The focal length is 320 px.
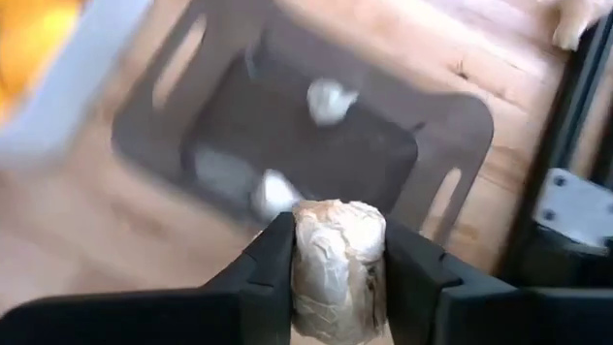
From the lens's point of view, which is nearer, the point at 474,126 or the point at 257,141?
the point at 257,141

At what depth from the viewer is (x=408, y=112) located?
27.6cm

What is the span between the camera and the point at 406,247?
80 mm

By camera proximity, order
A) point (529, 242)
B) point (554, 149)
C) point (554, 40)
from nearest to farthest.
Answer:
point (529, 242)
point (554, 149)
point (554, 40)

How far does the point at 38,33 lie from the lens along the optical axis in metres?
0.196

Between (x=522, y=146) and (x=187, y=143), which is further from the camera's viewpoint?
(x=522, y=146)

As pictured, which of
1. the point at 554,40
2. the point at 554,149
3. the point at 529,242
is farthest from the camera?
the point at 554,40

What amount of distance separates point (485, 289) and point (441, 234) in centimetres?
23.1

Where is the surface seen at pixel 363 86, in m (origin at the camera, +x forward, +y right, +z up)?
(0.272, 0.049, 0.074)

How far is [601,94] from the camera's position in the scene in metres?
0.290

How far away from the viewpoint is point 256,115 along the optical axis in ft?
0.847

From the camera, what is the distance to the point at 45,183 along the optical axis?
235 millimetres

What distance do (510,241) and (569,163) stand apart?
0.335ft

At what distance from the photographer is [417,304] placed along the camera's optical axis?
7.4 centimetres

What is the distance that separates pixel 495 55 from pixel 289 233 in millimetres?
302

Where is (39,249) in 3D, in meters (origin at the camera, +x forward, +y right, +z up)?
(0.232, -0.194, -0.056)

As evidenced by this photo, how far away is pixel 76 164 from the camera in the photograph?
23.9cm

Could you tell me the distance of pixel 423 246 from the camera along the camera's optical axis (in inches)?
3.08

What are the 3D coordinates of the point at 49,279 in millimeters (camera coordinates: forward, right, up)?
(231, -186, -78)

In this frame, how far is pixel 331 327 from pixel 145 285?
0.674 feet

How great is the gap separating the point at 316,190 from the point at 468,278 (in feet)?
0.652

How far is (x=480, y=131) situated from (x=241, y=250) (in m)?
0.235
